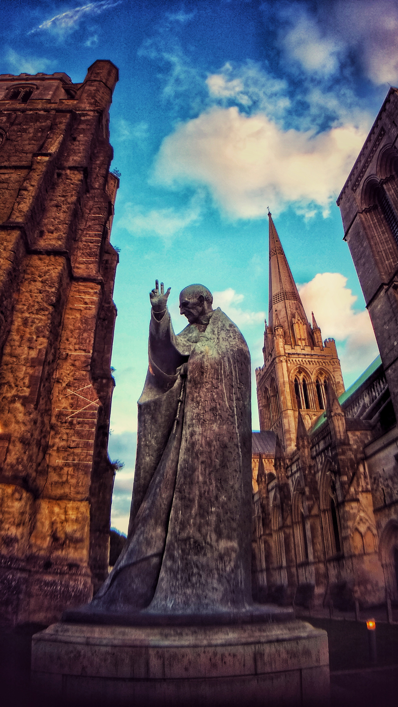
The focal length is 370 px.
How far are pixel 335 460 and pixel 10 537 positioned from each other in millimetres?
14838

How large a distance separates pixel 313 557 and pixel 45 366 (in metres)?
17.0

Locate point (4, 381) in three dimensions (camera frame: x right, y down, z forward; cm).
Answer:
(-404, 58, 759)

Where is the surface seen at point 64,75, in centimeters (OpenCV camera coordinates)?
(-670, -1394, 1828)

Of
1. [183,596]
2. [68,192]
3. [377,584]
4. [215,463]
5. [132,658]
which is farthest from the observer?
[377,584]

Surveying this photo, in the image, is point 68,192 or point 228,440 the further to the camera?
point 68,192

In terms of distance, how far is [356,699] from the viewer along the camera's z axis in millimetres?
1993

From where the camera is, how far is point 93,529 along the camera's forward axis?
932 cm

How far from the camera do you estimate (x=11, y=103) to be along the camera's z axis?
48.1ft

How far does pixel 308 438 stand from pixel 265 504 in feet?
27.8

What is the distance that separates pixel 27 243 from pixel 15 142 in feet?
16.9

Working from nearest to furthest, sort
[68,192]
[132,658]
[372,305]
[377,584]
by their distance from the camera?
[132,658], [68,192], [377,584], [372,305]

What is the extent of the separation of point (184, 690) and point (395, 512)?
1568 cm

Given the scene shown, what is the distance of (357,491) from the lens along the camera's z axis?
1594cm

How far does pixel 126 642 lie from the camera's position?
5.52 feet

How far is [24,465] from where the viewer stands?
6824 mm

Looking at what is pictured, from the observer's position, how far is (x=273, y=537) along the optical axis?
2667 cm

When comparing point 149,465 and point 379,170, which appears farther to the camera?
point 379,170

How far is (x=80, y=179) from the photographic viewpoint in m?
11.1

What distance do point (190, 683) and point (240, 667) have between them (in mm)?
237

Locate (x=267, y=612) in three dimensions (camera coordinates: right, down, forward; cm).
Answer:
(38, 143, 202)

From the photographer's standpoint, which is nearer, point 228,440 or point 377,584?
point 228,440

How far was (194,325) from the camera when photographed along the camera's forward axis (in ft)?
10.3
